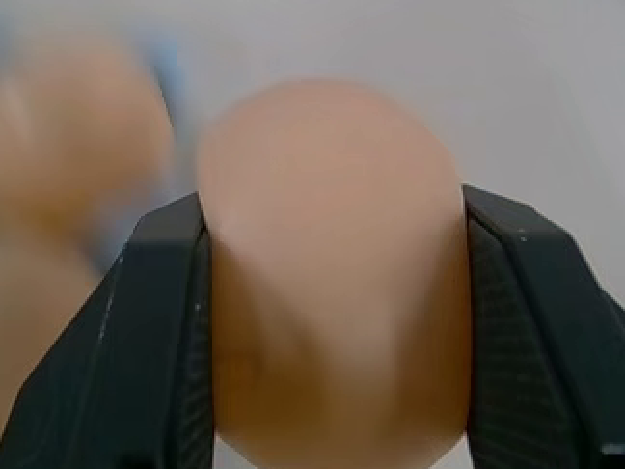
What's the distance from my viewpoint to the spot at pixel (x=244, y=112)? No need to be exact. Use a full sentence. Answer: Relative to the camera, the spot at pixel (x=244, y=112) sits at a depth of 9 cm.
Checking: how far is the spot at pixel (x=448, y=163) from my camera right now? No need to be exact. Use a full sentence. Answer: From the viewpoint of this photo, the spot at pixel (x=448, y=163) is 9 cm away.
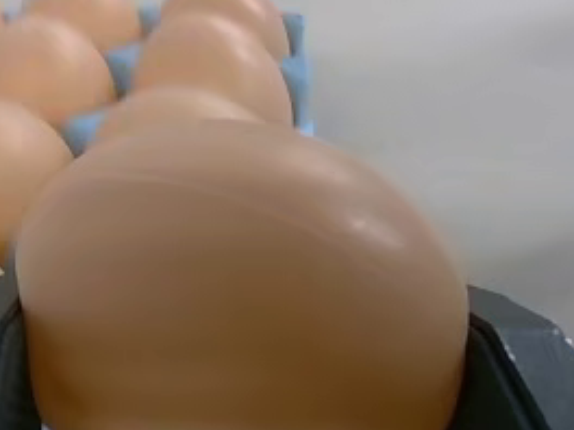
What's the distance from my viewpoint to the spot at pixel (x=331, y=381)? No need to be exact. Use a full sentence. Answer: Relative to the camera, the spot at pixel (x=331, y=381) sits at a depth of 8 cm.
Checking: how far is the spot at pixel (x=148, y=226) from my camera right now? No need to be exact. Use a full sentence. Answer: From the viewpoint of this photo, the spot at pixel (x=148, y=226) is 8 cm away.
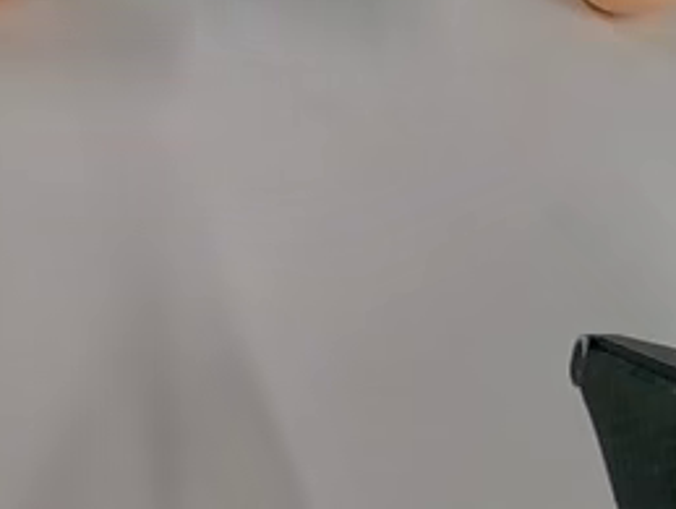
What's the distance from my viewpoint to the spot at pixel (x=288, y=465)? No need to be exact. Use a full sentence. Answer: Relative to the camera, the spot at pixel (x=288, y=465) sits at a depth of 17 cm.
Checking: how far is the spot at pixel (x=669, y=434) from my camera right now? No need to be exact. Use a full sentence. Answer: From the viewpoint of this photo, the spot at pixel (x=669, y=434) is 9 cm away.
